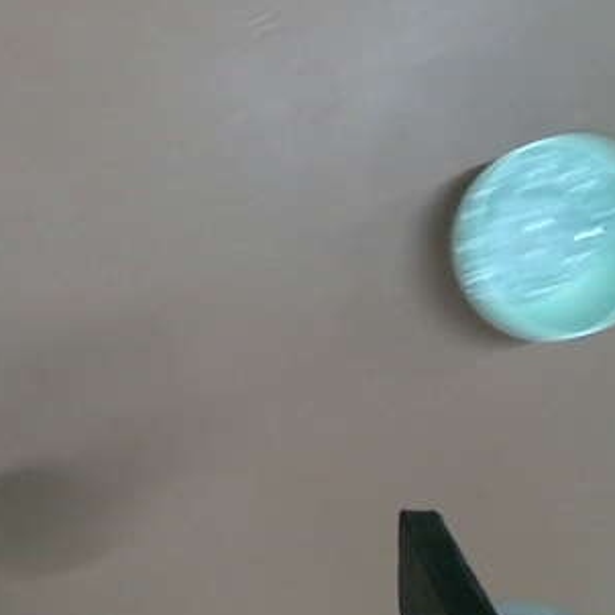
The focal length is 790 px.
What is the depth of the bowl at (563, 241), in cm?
53.6
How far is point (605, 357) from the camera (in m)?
0.581
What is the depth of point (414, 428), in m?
0.576
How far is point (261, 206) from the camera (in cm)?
56.1
